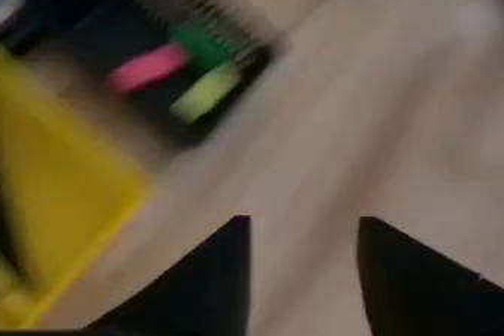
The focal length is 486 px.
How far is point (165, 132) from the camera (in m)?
0.348
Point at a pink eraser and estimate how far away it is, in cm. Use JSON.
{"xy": [147, 66], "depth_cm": 35.2}
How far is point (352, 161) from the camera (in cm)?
39.4
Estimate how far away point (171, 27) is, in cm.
37.2
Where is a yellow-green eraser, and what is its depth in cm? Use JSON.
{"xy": [208, 91], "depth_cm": 35.9}
